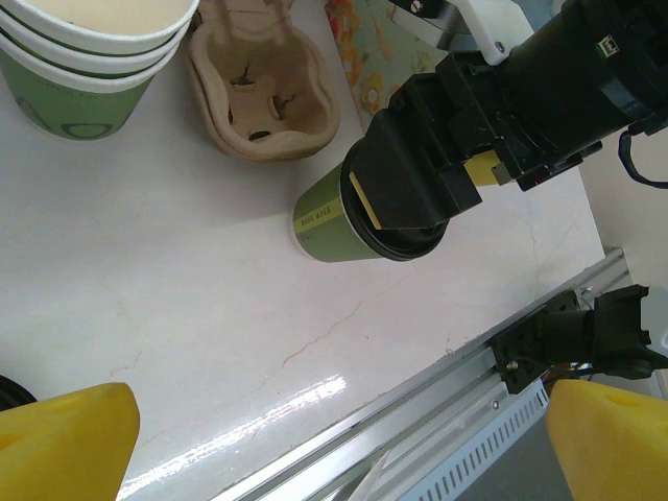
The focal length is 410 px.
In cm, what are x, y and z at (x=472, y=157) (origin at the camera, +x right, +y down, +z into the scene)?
(6.0, -4.1, 17.9)

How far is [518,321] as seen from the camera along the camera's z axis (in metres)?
0.498

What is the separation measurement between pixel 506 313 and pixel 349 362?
0.239 m

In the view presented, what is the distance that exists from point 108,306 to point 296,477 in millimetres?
189

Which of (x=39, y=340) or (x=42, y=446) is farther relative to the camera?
(x=39, y=340)

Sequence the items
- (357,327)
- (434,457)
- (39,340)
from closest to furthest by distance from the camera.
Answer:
(39,340) < (357,327) < (434,457)

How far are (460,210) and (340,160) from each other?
22.5 centimetres

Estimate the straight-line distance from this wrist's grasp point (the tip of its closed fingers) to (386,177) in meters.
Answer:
0.131

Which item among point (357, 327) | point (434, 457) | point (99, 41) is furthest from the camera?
point (434, 457)

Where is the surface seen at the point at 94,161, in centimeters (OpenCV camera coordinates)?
(-16.1, -5.9, 27.2)

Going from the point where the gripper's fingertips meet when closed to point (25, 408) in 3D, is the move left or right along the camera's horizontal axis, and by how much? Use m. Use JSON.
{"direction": "left", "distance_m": 0.061}

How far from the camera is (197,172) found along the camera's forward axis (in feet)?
1.020

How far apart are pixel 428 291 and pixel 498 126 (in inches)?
10.74

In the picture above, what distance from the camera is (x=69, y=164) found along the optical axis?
0.865 ft

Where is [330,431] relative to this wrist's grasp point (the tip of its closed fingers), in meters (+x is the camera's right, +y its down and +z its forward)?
(-0.005, 0.115, 0.244)

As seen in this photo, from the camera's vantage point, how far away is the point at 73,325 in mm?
251

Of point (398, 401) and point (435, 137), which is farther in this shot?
point (398, 401)

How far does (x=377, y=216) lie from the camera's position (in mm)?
218

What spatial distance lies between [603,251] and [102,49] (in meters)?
0.784

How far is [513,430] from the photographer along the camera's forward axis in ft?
1.529

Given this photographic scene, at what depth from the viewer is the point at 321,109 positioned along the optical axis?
1.042ft

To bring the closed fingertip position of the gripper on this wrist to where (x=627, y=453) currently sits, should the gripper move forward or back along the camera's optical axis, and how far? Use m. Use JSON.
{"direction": "back", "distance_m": 0.024}

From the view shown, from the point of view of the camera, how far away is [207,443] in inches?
11.15

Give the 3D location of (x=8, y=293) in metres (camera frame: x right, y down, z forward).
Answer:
(-0.190, 0.026, 0.236)

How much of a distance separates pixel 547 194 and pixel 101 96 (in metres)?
0.580

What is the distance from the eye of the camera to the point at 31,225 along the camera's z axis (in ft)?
0.813

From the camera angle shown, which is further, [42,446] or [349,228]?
[349,228]
